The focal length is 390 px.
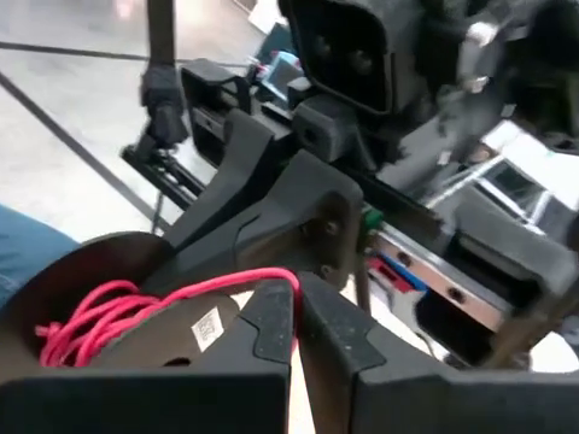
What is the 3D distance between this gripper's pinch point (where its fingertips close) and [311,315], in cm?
2.9

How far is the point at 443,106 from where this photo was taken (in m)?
0.160

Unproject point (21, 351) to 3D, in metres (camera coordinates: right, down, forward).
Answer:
(-0.078, 0.039, 0.106)

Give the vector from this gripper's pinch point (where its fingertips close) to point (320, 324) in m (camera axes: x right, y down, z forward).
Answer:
(0.004, 0.002, -0.034)

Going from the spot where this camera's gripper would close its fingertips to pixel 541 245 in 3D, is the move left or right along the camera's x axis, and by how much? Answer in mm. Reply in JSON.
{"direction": "right", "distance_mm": 67}

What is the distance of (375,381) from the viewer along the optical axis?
5.4cm

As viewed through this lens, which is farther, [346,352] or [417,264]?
[417,264]

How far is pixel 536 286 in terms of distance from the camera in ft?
0.369

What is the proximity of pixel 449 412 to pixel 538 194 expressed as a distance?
4.953 meters

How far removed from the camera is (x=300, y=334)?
0.295ft

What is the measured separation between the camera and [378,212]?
0.469 ft

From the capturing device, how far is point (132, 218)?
164.0 cm

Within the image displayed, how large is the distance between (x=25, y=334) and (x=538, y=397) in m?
0.123

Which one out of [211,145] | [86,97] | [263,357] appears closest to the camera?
[263,357]

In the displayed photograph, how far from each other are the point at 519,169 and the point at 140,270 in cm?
489.6

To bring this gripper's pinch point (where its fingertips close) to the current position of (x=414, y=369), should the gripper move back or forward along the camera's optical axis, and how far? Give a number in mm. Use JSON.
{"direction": "back", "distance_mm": 51}

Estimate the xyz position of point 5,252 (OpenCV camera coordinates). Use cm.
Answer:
(-38.5, 4.8, 49.5)

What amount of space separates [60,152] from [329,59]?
6.157 ft

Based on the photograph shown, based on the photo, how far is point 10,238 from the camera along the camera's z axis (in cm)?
50.7

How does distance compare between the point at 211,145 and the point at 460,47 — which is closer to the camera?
the point at 460,47

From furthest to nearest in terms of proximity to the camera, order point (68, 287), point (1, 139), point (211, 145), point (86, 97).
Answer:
point (86, 97) > point (1, 139) > point (211, 145) > point (68, 287)

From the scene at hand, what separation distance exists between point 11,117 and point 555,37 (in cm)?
203.7

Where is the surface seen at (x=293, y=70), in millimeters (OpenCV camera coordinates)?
(17, -811, 2171)

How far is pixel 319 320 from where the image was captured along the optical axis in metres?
0.076

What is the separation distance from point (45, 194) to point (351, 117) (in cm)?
163.1

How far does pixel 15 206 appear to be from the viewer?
132.6 cm

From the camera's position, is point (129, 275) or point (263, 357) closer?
point (263, 357)
